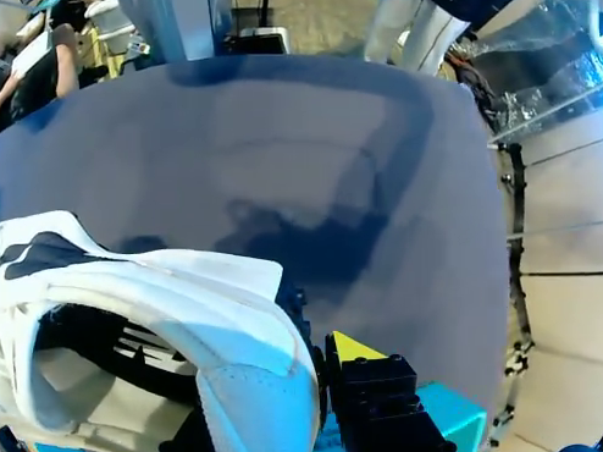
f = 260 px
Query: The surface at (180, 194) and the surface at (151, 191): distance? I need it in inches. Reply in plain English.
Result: The real-world distance between the surface at (180, 194) and the surface at (151, 191) is approximately 2.0 inches.
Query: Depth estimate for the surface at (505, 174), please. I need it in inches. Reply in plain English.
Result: The camera is separated from the surface at (505, 174) by 56.9 inches.
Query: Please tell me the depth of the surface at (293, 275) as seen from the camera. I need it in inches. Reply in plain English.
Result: From the viewpoint of this photo, the surface at (293, 275) is 14.5 inches away.
